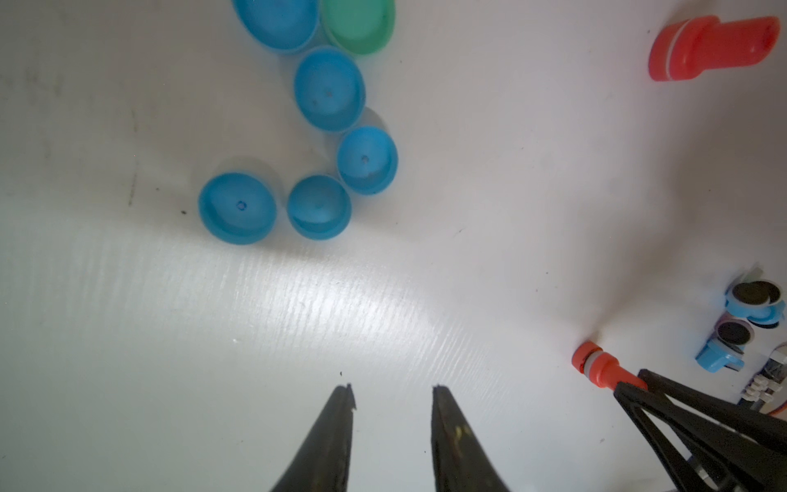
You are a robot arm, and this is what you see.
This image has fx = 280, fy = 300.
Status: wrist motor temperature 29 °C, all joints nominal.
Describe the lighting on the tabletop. The light is uneven, with a bright glare near the middle and dimmer areas towards the edges.
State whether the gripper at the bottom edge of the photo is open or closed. The gripper is open, with a clear gap between its two fingers.
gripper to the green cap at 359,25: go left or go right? Left
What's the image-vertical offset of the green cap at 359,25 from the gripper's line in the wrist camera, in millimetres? Up by 109mm
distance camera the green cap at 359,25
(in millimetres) About 99mm
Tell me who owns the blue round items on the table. Can't tell from the photo.
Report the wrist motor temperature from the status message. The wrist motor temperature is 29 °C.
